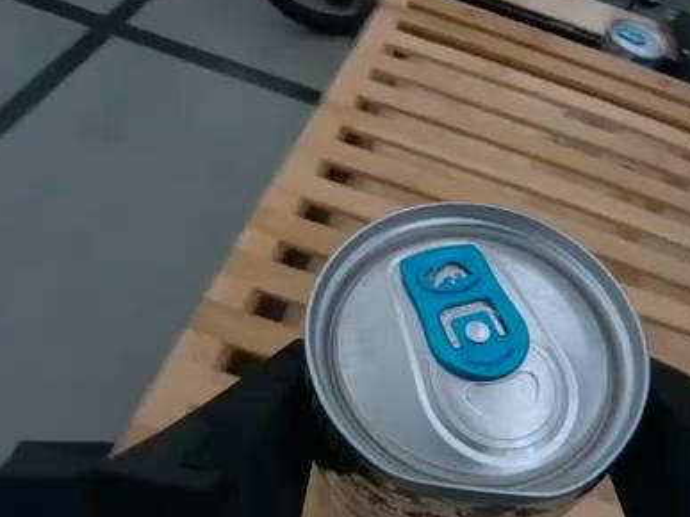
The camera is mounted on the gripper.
1. I'd like the distance from the camera to point (667, 286).
Roughly 0.26 m.
2. So how far away from us is point (610, 191) in this picture?
Roughly 0.30 m.
3. So how far is point (667, 286) from point (164, 61)?
Roughly 1.79 m.
4. Which object, point (195, 109) or point (175, 289), has more distance to the camera?
Point (195, 109).
5. Can you tell me which is farther away, point (280, 273) or point (164, 61)?
Point (164, 61).
6. More than 1 m between the camera and point (109, 159)? Reply YES or NO.
YES.
